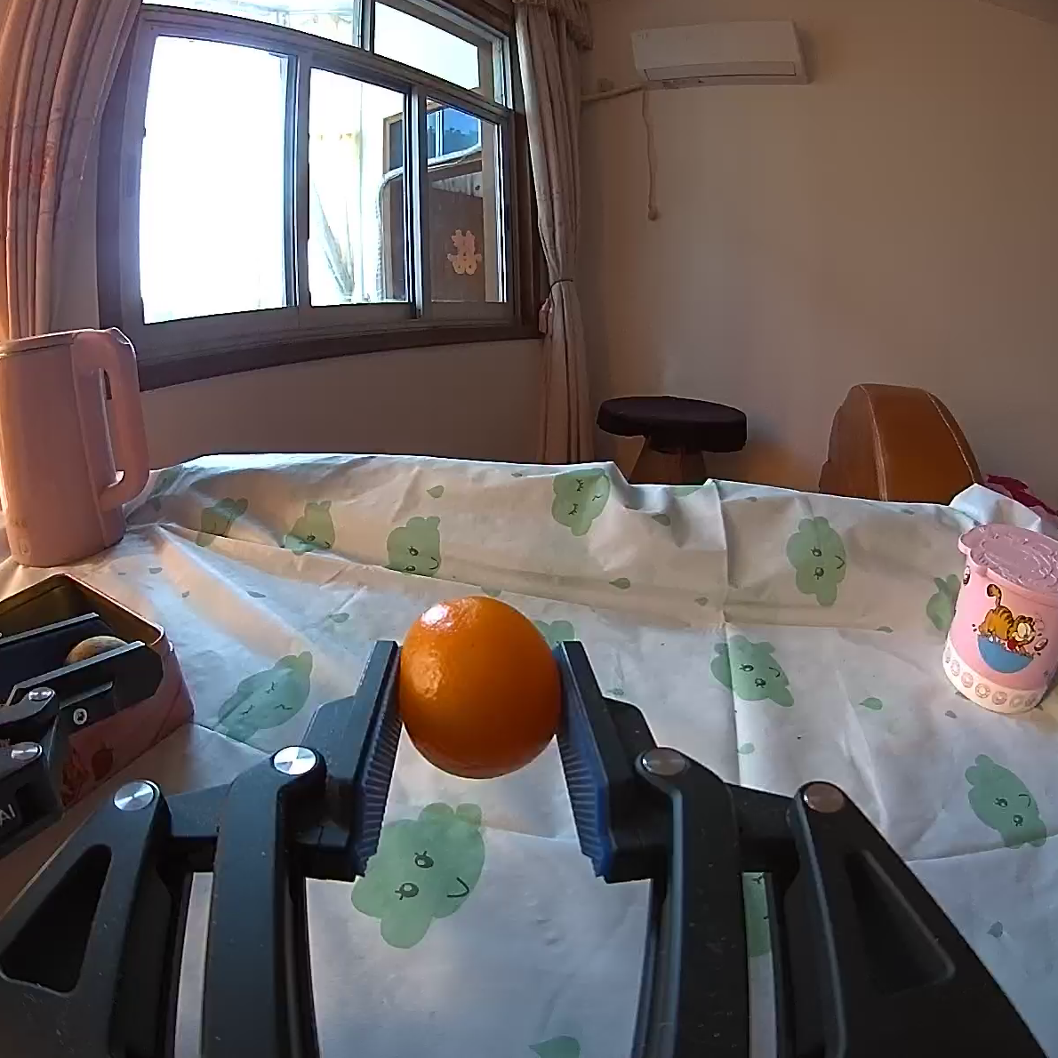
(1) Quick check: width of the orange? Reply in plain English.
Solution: I'd put it at 32 millimetres.
